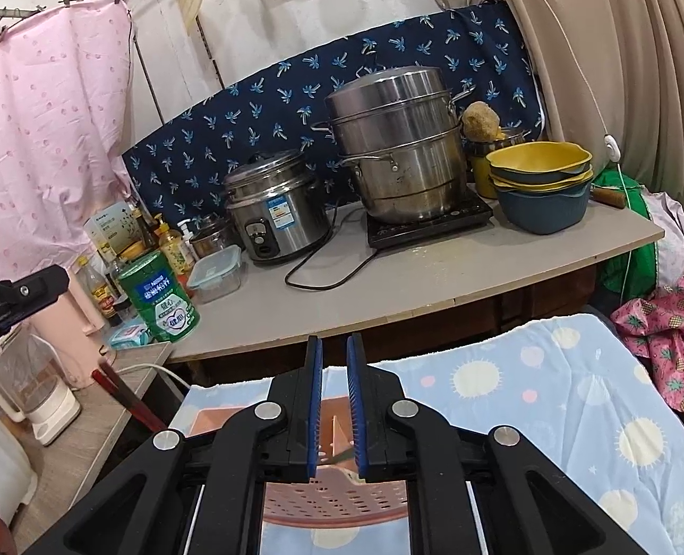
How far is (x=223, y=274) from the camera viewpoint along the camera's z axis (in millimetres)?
761

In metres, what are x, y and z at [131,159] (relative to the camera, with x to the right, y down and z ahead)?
(-0.792, -0.438, 1.001)

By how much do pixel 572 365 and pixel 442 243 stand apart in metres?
0.394

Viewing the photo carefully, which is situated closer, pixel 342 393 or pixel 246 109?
pixel 342 393

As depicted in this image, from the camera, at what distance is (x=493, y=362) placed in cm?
39.7

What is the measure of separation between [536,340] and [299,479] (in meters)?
0.437

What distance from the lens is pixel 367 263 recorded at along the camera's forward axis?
70.1cm

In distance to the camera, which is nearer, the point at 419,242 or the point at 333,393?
the point at 333,393

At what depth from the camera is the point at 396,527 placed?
0.821 ft

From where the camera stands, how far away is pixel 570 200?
0.502 m

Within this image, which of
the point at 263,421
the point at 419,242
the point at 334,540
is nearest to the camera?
the point at 263,421

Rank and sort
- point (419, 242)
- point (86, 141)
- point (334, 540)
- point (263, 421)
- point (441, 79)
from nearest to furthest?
1. point (263, 421)
2. point (334, 540)
3. point (441, 79)
4. point (419, 242)
5. point (86, 141)

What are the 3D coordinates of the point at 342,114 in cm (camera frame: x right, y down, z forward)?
(0.2, -33.7, 62.5)

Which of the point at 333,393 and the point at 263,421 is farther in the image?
the point at 333,393

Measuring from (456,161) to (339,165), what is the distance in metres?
0.455

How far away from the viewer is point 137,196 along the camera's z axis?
1.077 metres

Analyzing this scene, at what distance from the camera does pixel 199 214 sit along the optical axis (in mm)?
1143

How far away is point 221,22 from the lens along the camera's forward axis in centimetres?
84.1

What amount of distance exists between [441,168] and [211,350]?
590 millimetres

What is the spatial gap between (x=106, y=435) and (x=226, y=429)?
1.775ft

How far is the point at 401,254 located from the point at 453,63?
0.642 metres

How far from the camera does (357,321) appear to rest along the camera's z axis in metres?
0.541

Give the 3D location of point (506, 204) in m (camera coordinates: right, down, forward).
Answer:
(0.340, -0.148, 0.605)
